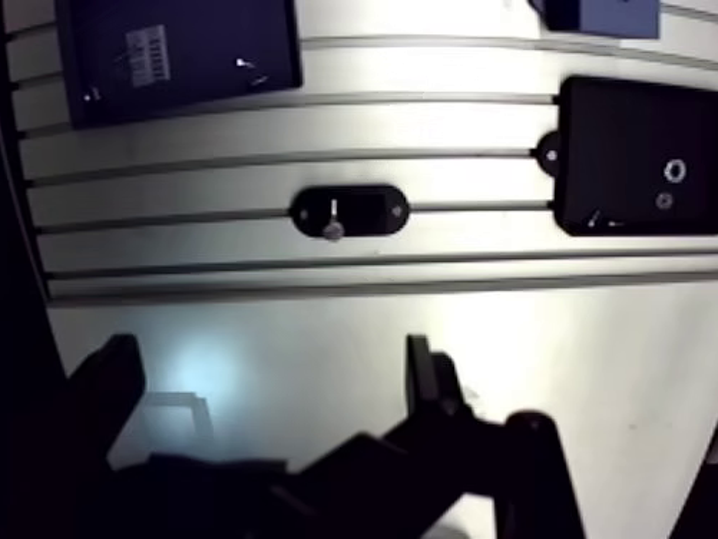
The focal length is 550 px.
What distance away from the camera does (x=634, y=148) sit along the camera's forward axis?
0.468m

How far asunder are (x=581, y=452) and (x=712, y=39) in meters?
0.489

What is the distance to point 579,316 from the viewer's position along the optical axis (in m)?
0.527

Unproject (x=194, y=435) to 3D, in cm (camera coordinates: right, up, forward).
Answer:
(-18.3, -18.2, 56.9)

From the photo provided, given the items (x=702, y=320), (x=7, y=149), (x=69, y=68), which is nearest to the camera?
(x=69, y=68)

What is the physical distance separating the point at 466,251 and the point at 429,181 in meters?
0.077

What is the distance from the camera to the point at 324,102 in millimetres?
461

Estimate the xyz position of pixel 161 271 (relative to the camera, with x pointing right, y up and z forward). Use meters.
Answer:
(-0.194, -0.001, 0.515)

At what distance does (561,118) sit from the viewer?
1.500ft

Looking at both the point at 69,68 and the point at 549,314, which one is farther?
the point at 549,314

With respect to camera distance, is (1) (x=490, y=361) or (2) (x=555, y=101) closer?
(2) (x=555, y=101)

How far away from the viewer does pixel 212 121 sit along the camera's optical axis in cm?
45.9

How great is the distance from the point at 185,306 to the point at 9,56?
309 mm

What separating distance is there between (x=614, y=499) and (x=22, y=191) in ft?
2.623

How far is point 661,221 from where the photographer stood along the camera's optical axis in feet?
1.623

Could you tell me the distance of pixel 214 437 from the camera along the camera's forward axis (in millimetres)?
571

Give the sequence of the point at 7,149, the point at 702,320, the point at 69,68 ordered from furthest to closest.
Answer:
the point at 702,320 > the point at 7,149 > the point at 69,68

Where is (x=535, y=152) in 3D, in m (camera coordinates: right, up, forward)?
(0.160, 0.107, 0.475)

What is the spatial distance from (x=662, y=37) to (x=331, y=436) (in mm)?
531

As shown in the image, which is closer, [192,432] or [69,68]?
[69,68]

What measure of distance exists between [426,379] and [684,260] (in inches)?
20.02

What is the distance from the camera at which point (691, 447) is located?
0.606m

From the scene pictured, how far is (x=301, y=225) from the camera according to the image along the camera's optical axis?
0.486 m
